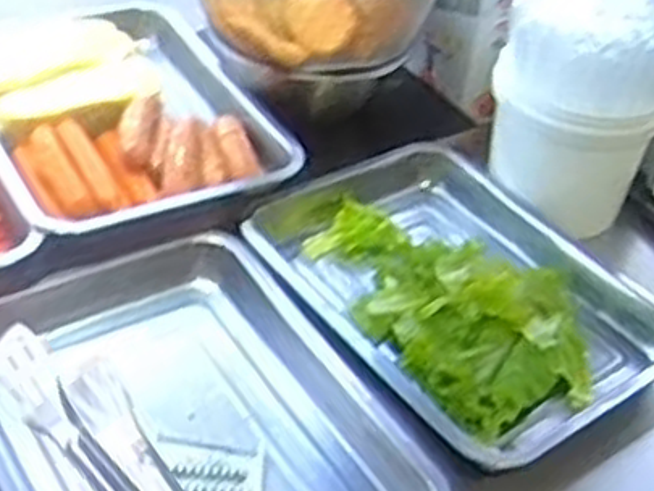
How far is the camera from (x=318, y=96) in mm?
1097

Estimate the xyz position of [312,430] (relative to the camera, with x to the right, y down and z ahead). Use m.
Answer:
(-0.011, 0.139, 0.804)

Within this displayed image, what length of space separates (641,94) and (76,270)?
51.6cm

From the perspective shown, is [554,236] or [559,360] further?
[554,236]

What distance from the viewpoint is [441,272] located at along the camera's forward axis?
917mm

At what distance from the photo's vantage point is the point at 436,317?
877mm

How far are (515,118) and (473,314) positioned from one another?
20.2cm

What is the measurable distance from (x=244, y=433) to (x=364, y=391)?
3.73 inches

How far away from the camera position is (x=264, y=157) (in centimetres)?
98.7

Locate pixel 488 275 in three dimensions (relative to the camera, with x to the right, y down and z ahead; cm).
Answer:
(13.9, 2.5, 89.8)

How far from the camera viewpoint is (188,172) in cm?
92.8

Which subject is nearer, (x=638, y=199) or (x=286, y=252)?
(x=286, y=252)

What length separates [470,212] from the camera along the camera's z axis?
1.030 metres

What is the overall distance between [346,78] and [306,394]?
34.9 centimetres

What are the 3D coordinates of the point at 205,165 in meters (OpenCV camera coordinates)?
(-0.110, -0.073, 0.943)

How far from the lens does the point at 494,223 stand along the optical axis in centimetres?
101.7

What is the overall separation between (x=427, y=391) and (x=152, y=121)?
0.382 m

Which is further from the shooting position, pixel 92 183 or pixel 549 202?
pixel 549 202

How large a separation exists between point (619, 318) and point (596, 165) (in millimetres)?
148

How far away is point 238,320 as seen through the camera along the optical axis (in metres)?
0.880

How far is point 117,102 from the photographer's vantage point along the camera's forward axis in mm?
972

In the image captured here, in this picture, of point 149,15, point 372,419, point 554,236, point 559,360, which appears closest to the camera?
point 372,419

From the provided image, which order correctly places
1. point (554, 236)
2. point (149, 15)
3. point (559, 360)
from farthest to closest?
point (149, 15)
point (554, 236)
point (559, 360)
